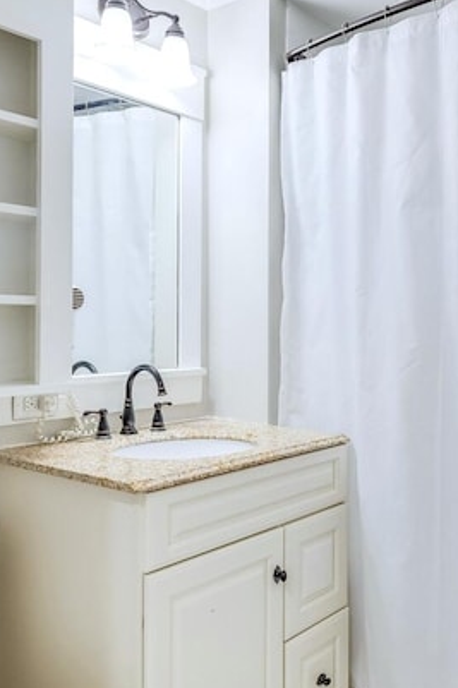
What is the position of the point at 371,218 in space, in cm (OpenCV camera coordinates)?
(41, -36, 203)

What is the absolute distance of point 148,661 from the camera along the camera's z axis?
5.00ft

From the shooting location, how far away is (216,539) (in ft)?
5.51

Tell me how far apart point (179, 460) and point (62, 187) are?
763 mm

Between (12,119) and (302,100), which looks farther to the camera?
(302,100)

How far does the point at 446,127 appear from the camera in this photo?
1.84 metres

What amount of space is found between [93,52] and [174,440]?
1.13m

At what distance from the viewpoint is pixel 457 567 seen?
188 centimetres

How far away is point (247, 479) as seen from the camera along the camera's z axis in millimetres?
1754

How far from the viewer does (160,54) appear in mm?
2105

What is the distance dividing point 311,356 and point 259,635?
2.67 ft

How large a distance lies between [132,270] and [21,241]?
1.53 ft

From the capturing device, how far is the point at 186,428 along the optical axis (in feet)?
7.39

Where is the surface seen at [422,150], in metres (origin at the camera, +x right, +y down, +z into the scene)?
(0.53, -0.53, 1.90)

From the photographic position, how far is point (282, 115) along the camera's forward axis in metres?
2.28

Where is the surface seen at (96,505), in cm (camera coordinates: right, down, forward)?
(-28, 34, 160)

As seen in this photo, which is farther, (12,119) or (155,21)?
(155,21)

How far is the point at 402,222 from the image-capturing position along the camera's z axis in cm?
195

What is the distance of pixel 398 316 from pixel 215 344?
2.37ft

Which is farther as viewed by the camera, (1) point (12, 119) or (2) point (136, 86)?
(2) point (136, 86)

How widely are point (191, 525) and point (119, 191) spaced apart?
1.13 m
